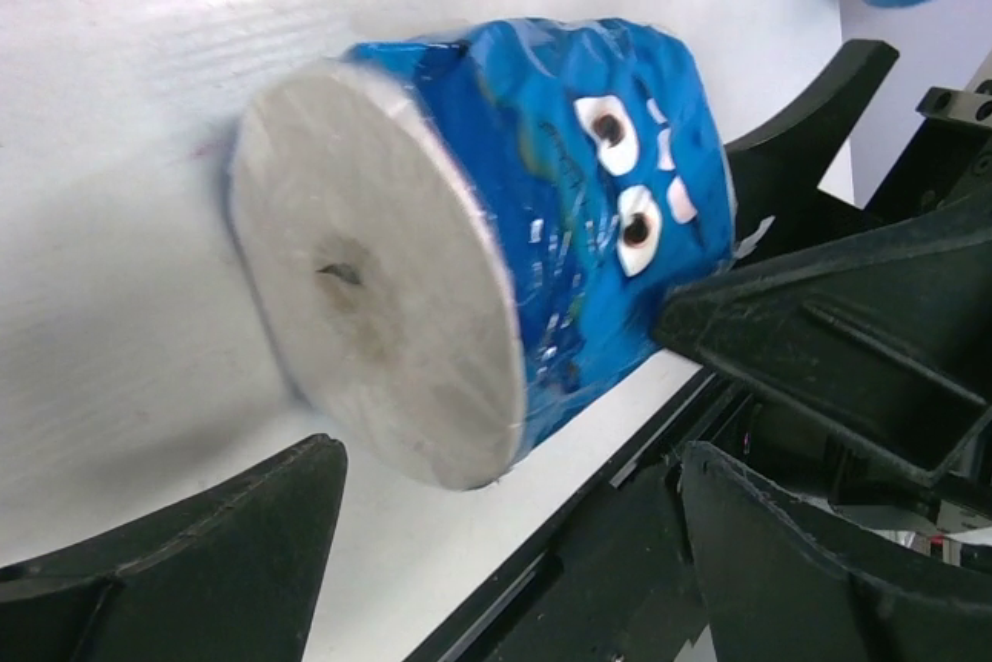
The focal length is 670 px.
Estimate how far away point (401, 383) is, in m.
0.167
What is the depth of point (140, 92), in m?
0.174
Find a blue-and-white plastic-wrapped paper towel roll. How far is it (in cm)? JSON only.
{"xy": [484, 200], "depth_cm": 12.7}
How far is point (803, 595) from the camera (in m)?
0.082
